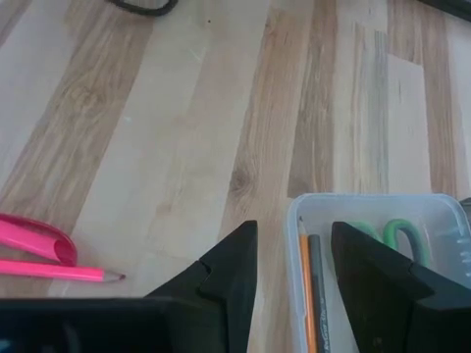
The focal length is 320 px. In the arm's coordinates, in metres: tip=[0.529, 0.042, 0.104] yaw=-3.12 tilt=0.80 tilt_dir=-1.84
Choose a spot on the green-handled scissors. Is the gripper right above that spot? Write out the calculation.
Green-handled scissors: pixel (390, 235)
Where the gripper would land: (234, 272)
Error right in the picture: about 0.113 m
Error up in the picture: about 0.029 m
Picture right, in the arm's axes = (cos(yaw), sin(yaw)) = (cos(-3.12), sin(-3.12)) = (-1.000, -0.022)
Picture up, in the arm's axes = (-sin(yaw), cos(yaw)) = (0.022, -1.000)
Move = error right * picture right + error up * picture up = 0.113 * (-1.000, -0.022) + 0.029 * (0.022, -1.000) = (-0.112, -0.031) m
New position = tip + move = (0.529, 0.042) + (-0.112, -0.031) = (0.417, 0.011) m
Distance to move = sqrt((-0.112)^2 + (-0.031)^2) = 0.116 m
Lined up (within 0.02 m)? 0.116 >= 0.02, so no
